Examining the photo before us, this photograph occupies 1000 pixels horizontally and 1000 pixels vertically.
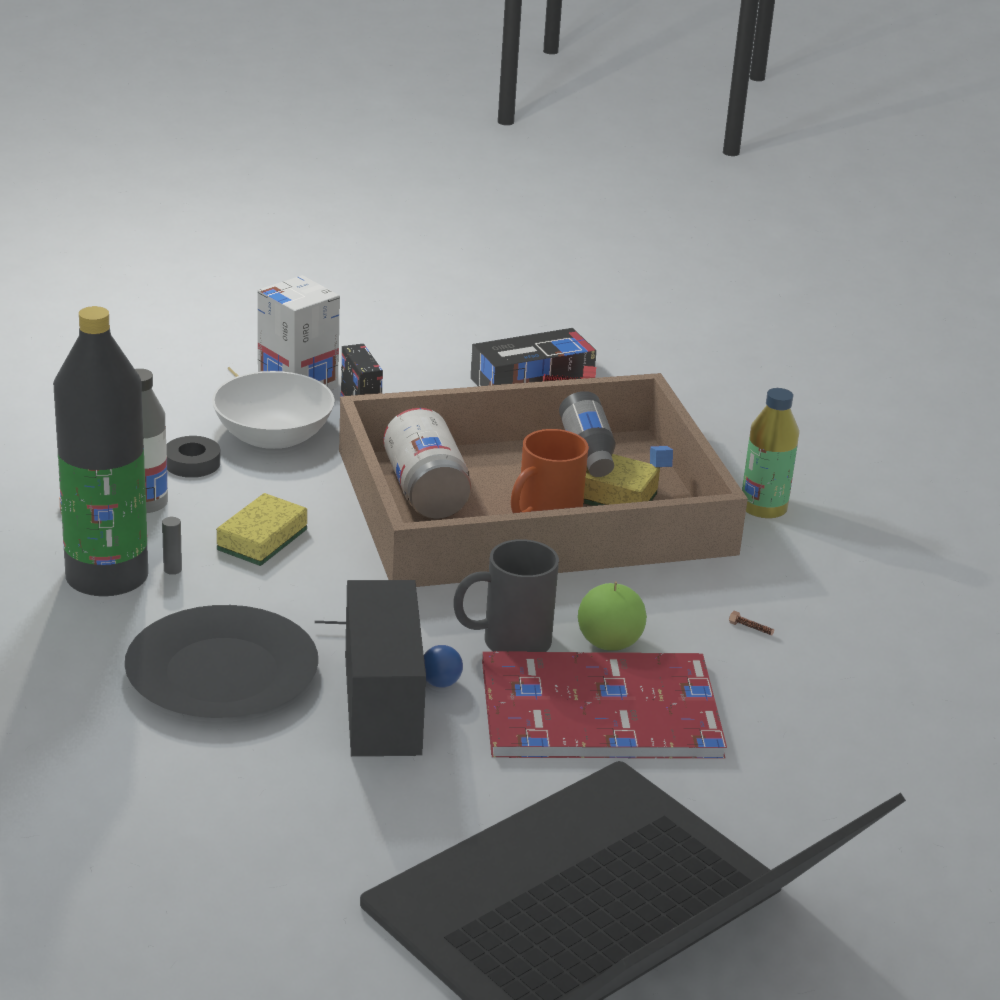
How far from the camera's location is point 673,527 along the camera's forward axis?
2247mm

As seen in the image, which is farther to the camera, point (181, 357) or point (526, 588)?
point (181, 357)

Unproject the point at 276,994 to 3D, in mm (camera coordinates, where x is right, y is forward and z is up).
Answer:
(-184, 1674, -407)

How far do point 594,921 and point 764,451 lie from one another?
2.428ft

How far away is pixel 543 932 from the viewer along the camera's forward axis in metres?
1.736

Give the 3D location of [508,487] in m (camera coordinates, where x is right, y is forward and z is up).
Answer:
(0.010, 2.384, 0.015)

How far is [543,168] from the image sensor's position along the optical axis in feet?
10.633

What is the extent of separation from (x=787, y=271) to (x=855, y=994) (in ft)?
4.781

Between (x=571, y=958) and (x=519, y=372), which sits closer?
(x=571, y=958)

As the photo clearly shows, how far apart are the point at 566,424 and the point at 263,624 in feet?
1.540

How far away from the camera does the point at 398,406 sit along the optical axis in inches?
94.96

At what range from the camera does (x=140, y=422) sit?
2083mm

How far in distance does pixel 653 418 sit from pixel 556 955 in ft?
3.063

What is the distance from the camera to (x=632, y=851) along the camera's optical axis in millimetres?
1833

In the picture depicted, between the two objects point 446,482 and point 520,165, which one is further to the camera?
point 520,165

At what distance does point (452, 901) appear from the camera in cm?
176.4

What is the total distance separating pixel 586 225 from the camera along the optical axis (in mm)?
3058
